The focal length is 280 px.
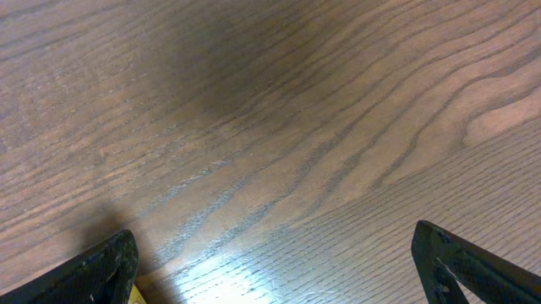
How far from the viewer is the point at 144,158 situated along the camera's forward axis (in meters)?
0.196

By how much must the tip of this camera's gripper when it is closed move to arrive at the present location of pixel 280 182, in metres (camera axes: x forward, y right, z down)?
(0.104, 0.009, -0.012)

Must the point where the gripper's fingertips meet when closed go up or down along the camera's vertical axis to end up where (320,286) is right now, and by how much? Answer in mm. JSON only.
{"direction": "down", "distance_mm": 64}

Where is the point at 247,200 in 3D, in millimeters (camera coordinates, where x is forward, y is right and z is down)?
(198, -15, 36)

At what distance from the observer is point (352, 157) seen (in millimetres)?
201

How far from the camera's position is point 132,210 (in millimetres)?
195

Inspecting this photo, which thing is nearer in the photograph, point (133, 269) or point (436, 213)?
point (133, 269)

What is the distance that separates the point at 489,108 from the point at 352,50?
4.49 inches

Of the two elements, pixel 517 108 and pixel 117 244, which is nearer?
pixel 117 244

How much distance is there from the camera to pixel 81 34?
196 millimetres

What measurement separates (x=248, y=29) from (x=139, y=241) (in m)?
0.172

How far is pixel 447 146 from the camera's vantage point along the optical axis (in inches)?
8.04

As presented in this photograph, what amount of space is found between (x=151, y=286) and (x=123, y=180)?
7.9 centimetres

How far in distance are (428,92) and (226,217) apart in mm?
177

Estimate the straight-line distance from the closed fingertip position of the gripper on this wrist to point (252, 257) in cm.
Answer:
11.1

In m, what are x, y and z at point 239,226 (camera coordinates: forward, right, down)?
(0.197, -0.020, 0.055)

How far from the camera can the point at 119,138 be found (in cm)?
19.6

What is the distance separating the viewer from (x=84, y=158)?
0.637 ft

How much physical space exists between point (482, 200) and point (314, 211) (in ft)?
0.417

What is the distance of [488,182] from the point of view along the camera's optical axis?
0.670 ft

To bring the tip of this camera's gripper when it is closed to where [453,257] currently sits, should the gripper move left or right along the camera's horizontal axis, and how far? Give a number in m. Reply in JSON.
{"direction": "right", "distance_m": 0.051}

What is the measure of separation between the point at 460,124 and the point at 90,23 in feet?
0.927

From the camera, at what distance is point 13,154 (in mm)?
192

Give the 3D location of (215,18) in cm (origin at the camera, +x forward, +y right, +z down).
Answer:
(20.0, -3.9, -9.7)

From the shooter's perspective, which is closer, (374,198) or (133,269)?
(133,269)
